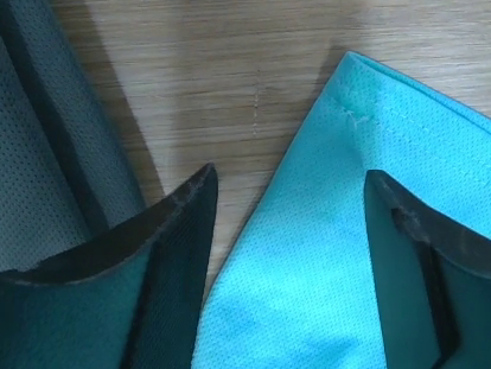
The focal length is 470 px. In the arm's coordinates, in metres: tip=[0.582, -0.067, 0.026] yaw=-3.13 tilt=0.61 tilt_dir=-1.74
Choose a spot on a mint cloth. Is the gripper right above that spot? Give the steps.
Mint cloth: pixel (288, 326)
Where the gripper would land: (292, 166)
Error right in the image ≈ -0.002 m
Error up in the image ≈ -0.066 m
Image right, in the arm's axes = (cos(yaw), sin(yaw)) = (cos(-3.13), sin(-3.13)) = (-1.000, -0.012)
Image up, in the arm's axes = (-sin(yaw), cos(yaw)) = (0.012, -1.000)
Move = error right × image right + error up × image up = -0.002 × (-1.000, -0.012) + (-0.066) × (0.012, -1.000) = (0.001, 0.066) m
Goal = tip + move = (0.582, -0.067) + (0.001, 0.066) = (0.583, -0.001) m
Distance to move = √(0.001² + 0.066²) = 0.066 m
Lined up (within 0.02 m)? 0.066 ≥ 0.02, so no
